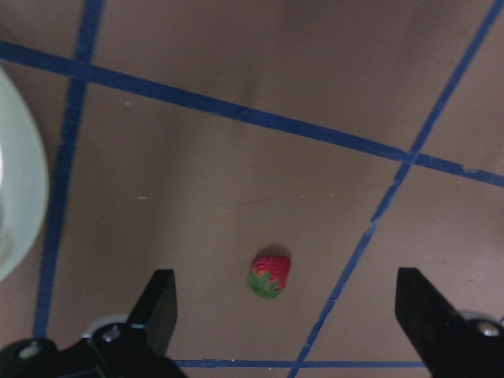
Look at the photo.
Suppose you drive the end effector forward by 0.09 meters. Would you still come up short of the strawberry?
(A) Yes (B) No
Answer:
(A)
